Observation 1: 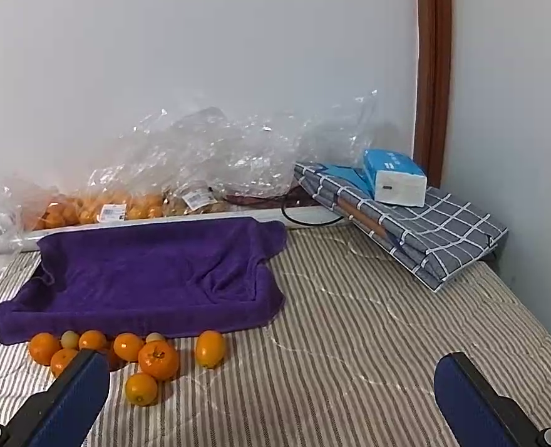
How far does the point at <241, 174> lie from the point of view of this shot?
0.685 meters
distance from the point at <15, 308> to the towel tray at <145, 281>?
0.189 meters
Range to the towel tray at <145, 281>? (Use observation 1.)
0.514 meters
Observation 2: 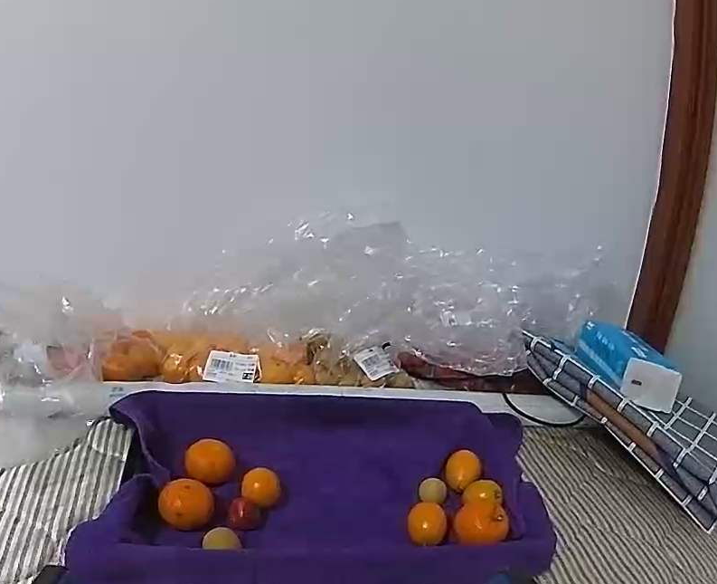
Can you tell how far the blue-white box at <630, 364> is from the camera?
0.607 meters
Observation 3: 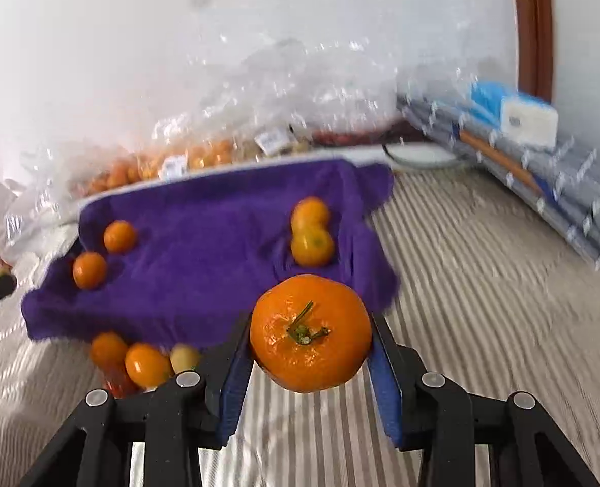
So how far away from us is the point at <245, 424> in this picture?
0.169 meters
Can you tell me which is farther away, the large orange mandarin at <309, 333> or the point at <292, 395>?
the point at <292, 395>
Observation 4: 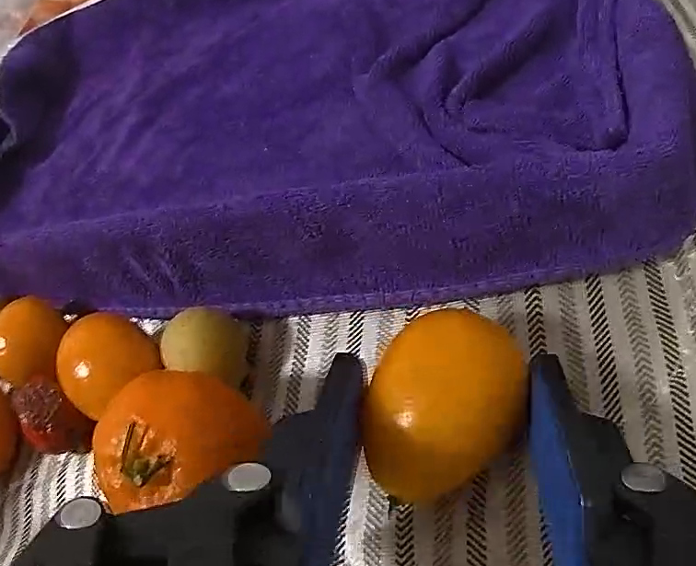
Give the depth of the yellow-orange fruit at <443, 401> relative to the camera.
0.103 meters
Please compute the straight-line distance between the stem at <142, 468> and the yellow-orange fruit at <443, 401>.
0.063 meters
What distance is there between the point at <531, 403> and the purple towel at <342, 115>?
0.132 meters
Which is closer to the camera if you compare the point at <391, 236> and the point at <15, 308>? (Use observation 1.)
the point at <15, 308>
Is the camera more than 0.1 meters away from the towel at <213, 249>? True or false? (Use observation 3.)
true
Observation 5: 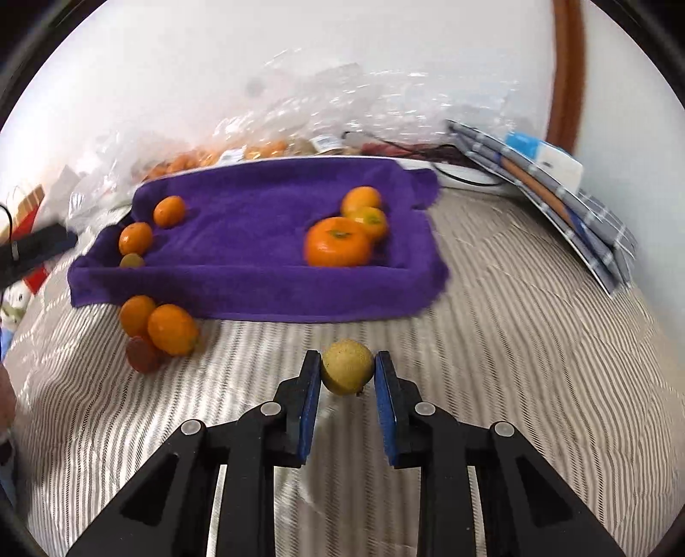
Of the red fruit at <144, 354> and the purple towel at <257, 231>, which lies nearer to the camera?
the red fruit
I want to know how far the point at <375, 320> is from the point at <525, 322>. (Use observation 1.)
0.212 meters
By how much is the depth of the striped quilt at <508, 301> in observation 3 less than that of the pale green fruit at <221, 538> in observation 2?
0.149 meters
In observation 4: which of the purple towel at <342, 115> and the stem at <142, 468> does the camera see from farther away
the purple towel
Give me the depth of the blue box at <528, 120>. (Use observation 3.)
0.289 meters
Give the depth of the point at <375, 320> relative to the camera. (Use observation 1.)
0.443 meters
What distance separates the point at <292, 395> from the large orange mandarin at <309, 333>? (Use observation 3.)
0.110 meters
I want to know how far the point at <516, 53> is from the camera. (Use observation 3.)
0.409 meters
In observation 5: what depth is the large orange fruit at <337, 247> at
0.158 meters
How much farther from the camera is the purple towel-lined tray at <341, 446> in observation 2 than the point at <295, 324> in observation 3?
0.410 meters
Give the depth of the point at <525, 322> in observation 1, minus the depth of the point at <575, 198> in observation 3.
0.221 meters
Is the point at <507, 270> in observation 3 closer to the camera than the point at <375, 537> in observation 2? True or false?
true
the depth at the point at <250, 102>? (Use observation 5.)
0.365 meters
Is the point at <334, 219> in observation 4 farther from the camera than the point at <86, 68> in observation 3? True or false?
false
